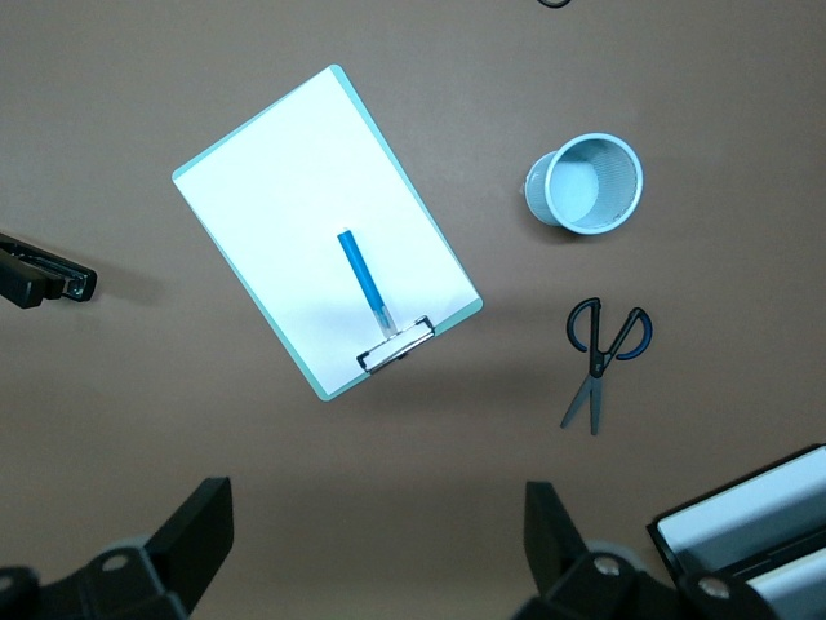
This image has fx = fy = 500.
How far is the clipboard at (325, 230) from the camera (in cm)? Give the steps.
Physical span ~ 30.6 cm
Opposite edges: (253, 119), (405, 352)
Span in the image = sqrt((405 - 253)**2 + (352 - 119)**2) = 278 px
Distance = focal length * physical span / span in the image = 500 * 30.6 / 278 = 55.0 cm
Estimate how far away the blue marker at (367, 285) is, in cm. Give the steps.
Physical span ~ 12.8 cm
Opposite edges: (343, 233), (392, 336)
Span in the image = sqrt((392 - 343)**2 + (336 - 233)**2) = 114 px
Distance = focal length * physical span / span in the image = 500 * 12.8 / 114 = 56.1 cm
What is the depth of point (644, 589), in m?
0.101
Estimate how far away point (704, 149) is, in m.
0.539
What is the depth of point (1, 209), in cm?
55.8
